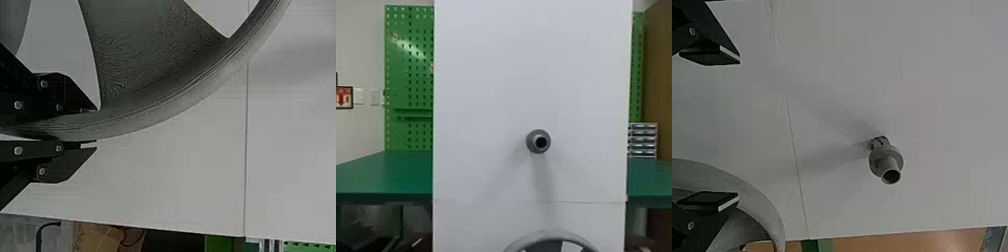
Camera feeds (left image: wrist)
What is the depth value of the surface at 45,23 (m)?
About 0.428 m
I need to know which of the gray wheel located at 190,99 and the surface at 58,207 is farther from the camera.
The surface at 58,207
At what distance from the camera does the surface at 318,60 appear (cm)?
About 31.4 cm
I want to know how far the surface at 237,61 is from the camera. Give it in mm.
About 106 mm
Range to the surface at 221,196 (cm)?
About 33.9 cm
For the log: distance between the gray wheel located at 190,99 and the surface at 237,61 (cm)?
About 2.9 cm
